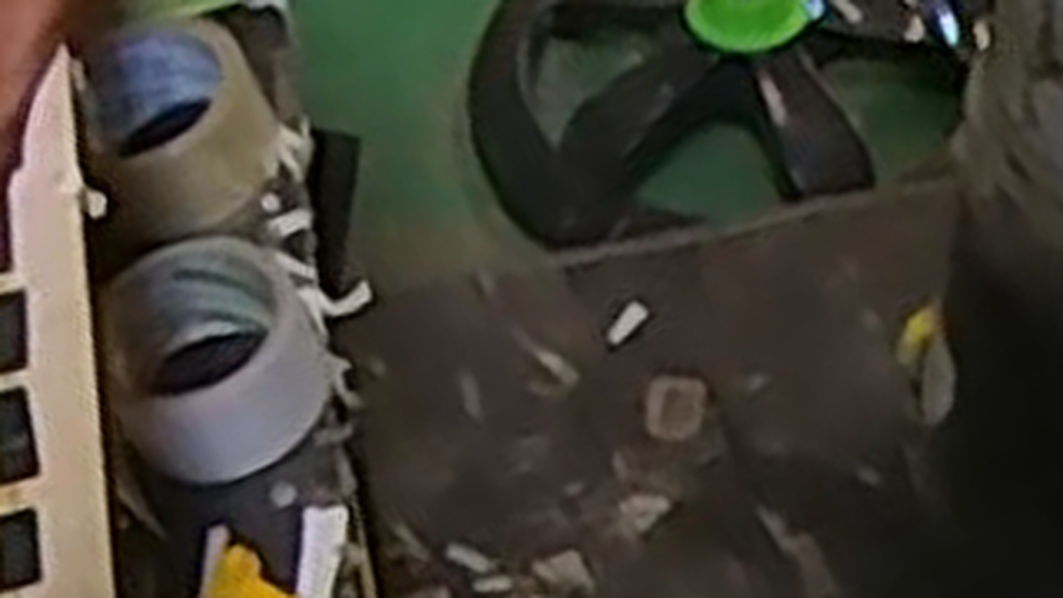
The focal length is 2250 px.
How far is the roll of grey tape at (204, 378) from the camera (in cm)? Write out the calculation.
Edges: (217, 237), (217, 489)
Physical size ≈ 11.1 cm
Size in the image = 489 − 237 = 252 px
Depth = focal length × physical size ÷ size in the image = 2250 × 11.1 ÷ 252 = 99.1 cm
